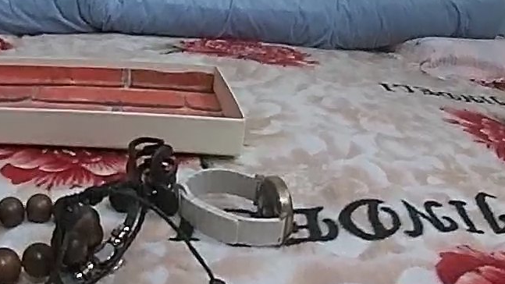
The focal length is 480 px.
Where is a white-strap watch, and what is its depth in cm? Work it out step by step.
Location: (270, 224)
Endpoints: (179, 199), (292, 216)
Size in pixels = √((292 − 179)² + (216 − 199)²) = 114 px
Real size ≈ 7.5 cm
Distance = focal length × real size / size in pixels = 480 × 7.5 / 114 = 31.6 cm
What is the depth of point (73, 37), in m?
0.938
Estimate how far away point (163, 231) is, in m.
0.312
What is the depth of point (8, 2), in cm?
94.4
